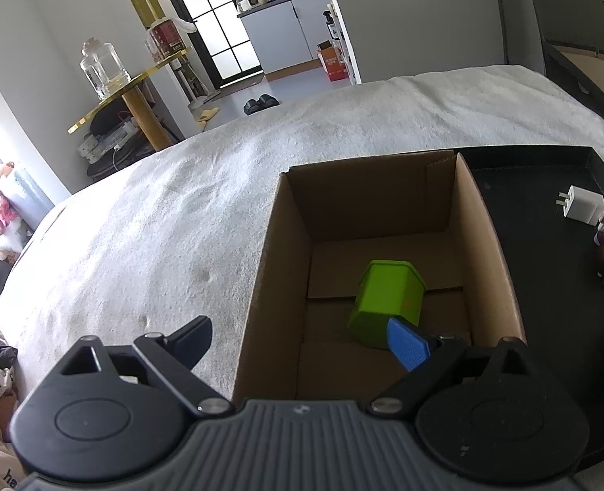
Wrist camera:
<question>Do you think point column 506, row 348 or point column 305, row 124 is closer to the camera?</question>
<answer>Point column 506, row 348.</answer>
<question>Now find how far point column 492, row 108 is from point column 390, row 72. In centimetres, please.</question>
<answer>Roughly 120.2 centimeters.</answer>
<question>Estimate the camera's range to point column 237, row 2. In centimetres, please.</question>
<answer>Roughly 203.0 centimeters.</answer>
<question>How far do you reckon point column 237, row 2 is from point column 361, row 378 (centimetres)?</question>
<answer>Roughly 307.6 centimeters.</answer>
<question>What's farther from the viewpoint: point column 390, row 72 or point column 229, row 368?</question>
<answer>Point column 390, row 72.</answer>
<question>Assess if point column 361, row 378 is at a larger distance from the camera than point column 492, row 108. (yes/no)</question>
<answer>No.</answer>
